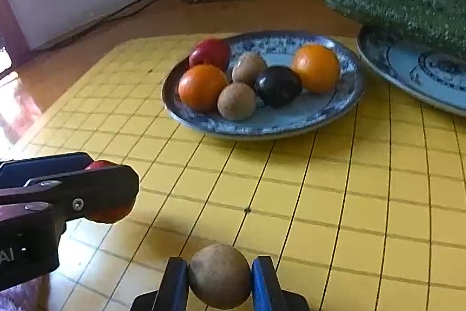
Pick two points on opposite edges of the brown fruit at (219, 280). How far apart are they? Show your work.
True size ≈ 2.3 cm
Edges: (219, 244), (219, 309)
Apparent size = 309 − 244 = 65 px
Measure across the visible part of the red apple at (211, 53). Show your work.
True size ≈ 2.9 cm
Edges: (192, 51), (230, 56)
Apparent size = √((230 − 192)² + (56 − 51)²) = 38 px
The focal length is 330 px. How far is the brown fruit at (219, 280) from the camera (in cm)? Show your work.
Depth = focal length × true size / apparent size = 330 × 2.3 / 65 = 11.7 cm
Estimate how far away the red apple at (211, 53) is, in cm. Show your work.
Depth = focal length × true size / apparent size = 330 × 2.9 / 38 = 25.2 cm
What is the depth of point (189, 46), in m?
0.323
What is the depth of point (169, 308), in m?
0.089
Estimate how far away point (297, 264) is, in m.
0.145
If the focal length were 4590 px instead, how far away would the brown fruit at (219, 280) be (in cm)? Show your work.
Depth = focal length × true size / apparent size = 4590 × 2.3 / 65 = 162.4 cm
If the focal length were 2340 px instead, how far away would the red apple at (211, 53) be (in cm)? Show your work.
Depth = focal length × true size / apparent size = 2340 × 2.9 / 38 = 178.6 cm
